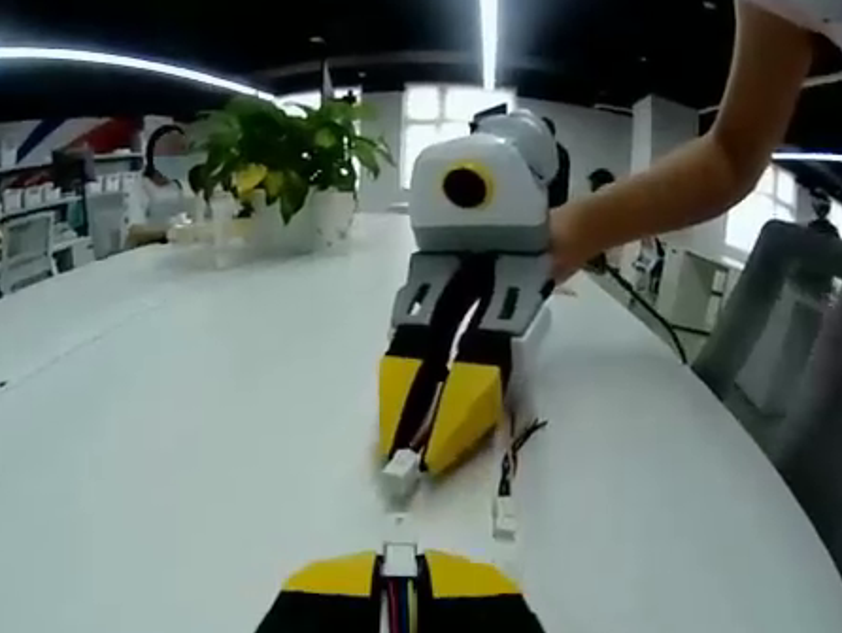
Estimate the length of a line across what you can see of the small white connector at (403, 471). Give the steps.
Physical size ≈ 2.0 cm
Opposite edges: (387, 498), (414, 455)
Size in pixels = √((414 - 387)² + (498 - 455)²) = 51 px
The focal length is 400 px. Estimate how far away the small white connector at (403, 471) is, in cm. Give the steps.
Depth = focal length × physical size / size in pixels = 400 × 2.0 / 51 = 15.7 cm
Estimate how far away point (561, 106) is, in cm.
449.0
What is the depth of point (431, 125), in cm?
499.0
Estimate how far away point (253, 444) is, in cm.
19.0
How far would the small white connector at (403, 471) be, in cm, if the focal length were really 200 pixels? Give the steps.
Depth = focal length × physical size / size in pixels = 200 × 2.0 / 51 = 7.8 cm
